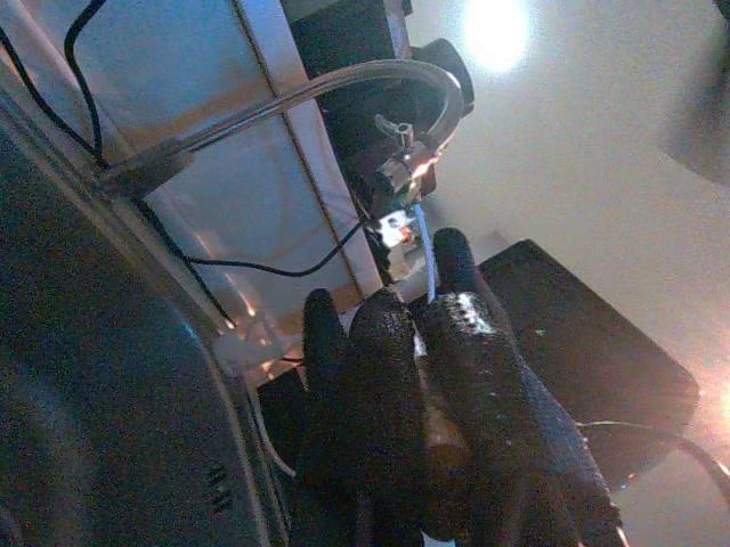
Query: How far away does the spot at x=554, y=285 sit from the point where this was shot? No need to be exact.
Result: About 64 cm from the camera.
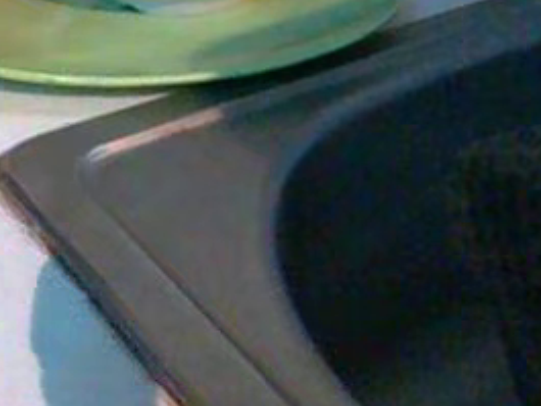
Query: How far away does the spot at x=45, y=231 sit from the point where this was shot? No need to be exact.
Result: About 23 cm from the camera.
